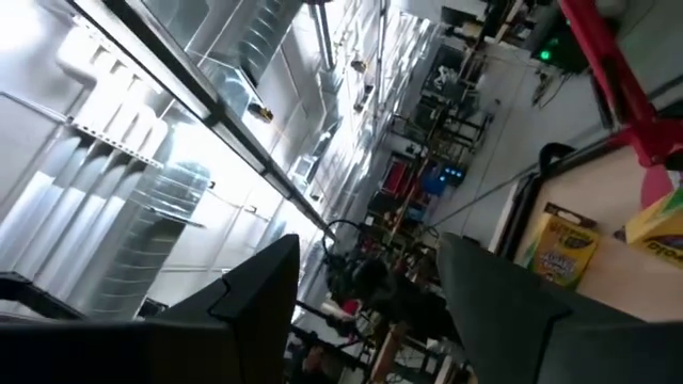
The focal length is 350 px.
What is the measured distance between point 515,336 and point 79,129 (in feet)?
6.984

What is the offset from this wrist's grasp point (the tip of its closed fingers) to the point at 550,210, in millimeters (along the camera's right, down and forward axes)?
(294, 11, 391)

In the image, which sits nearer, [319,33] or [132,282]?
[132,282]

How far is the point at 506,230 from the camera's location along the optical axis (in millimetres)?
786

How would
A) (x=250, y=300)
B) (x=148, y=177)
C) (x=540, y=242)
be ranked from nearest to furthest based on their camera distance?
(x=250, y=300) → (x=540, y=242) → (x=148, y=177)

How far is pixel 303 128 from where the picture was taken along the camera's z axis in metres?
5.441

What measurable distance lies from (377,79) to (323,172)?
5.510 feet

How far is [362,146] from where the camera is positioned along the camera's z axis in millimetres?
5633

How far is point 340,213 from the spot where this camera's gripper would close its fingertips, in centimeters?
560.3

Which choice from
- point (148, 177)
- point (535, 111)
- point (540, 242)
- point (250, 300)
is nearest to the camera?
point (250, 300)

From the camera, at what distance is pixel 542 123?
3678 mm

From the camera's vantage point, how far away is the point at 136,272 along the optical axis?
8.953 feet

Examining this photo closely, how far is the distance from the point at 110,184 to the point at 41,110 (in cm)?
58.6

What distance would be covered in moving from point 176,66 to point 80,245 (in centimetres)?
125.5

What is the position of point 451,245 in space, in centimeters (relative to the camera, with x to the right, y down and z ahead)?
(3.2, 1.6, 9.8)

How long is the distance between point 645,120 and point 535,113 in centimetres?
428.9

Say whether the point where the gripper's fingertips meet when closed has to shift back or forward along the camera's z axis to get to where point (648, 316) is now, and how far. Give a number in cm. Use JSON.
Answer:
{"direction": "forward", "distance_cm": 23.4}

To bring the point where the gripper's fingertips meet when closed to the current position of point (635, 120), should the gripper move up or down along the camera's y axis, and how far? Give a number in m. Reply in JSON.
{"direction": "up", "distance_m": 0.086}

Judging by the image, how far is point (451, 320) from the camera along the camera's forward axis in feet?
2.346

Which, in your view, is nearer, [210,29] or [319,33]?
[210,29]

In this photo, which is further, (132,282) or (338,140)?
(338,140)

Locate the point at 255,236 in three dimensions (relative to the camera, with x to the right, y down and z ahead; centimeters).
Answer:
(-127.0, 69.1, 520.9)

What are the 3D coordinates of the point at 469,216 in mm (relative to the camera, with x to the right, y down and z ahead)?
(1819, 364, 4893)

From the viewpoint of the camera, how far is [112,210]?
7.146 feet

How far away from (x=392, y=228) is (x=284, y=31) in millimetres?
3436

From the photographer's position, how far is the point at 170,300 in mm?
3863

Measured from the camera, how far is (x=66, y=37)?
5.342 ft
